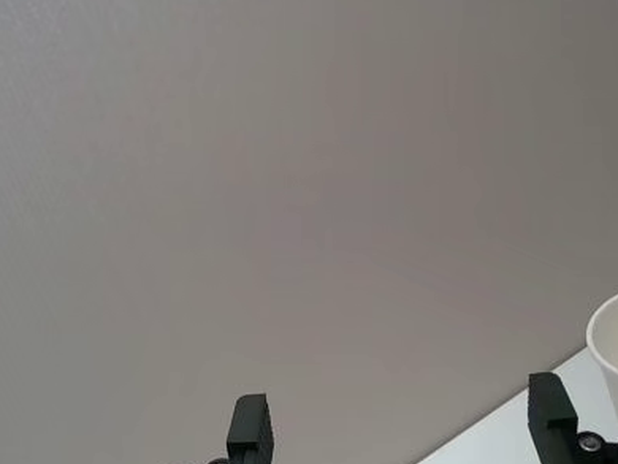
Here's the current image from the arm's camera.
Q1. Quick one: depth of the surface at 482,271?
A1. 405 millimetres.

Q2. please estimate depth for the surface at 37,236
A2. 299 millimetres.

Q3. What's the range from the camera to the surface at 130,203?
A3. 313 millimetres.

